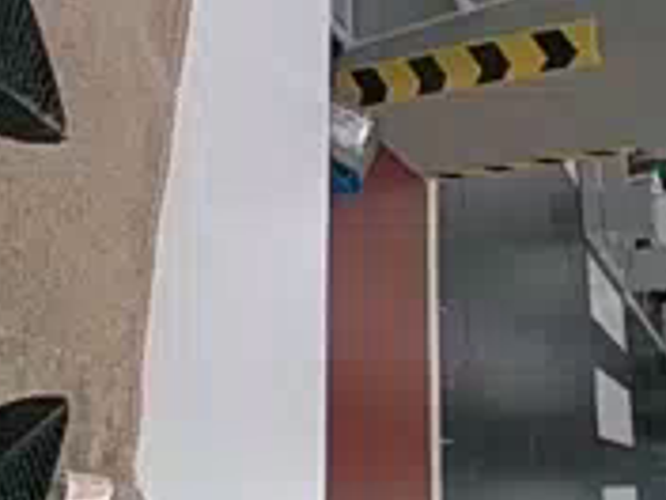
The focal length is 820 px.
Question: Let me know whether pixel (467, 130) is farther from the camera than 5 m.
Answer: Nope.

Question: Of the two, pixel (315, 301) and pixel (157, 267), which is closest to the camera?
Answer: pixel (157, 267)

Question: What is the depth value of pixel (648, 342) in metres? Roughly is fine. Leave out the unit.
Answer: 10.1

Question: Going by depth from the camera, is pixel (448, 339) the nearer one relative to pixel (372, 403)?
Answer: Nope.

